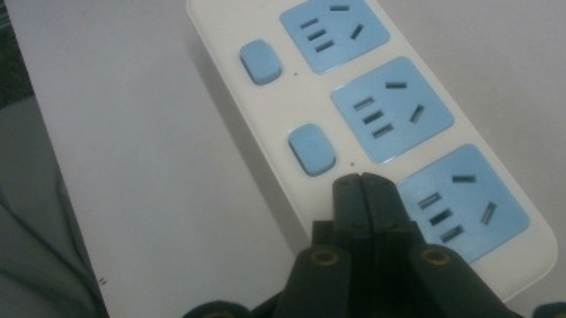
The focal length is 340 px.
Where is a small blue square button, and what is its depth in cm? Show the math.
Position in the image: (261, 60)
Opposite edges: (247, 68), (275, 54)
Span in pixels = sqrt((275 - 247)^2 + (68 - 54)^2) = 31 px
Physical span ≈ 1.2 cm
Distance from the camera = focal length * physical span / span in pixels = 340 * 1.2 / 31 = 13.2 cm
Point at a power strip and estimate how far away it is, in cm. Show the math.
Position in the image: (348, 110)
Opposite edges: (286, 197), (438, 81)
Span in pixels = sqrt((438 - 286)^2 + (197 - 81)^2) = 191 px
Physical span ≈ 7.0 cm
Distance from the camera = focal length * physical span / span in pixels = 340 * 7.0 / 191 = 12.5 cm
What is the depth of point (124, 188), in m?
0.145
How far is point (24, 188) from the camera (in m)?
0.182
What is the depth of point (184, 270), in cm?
13.5
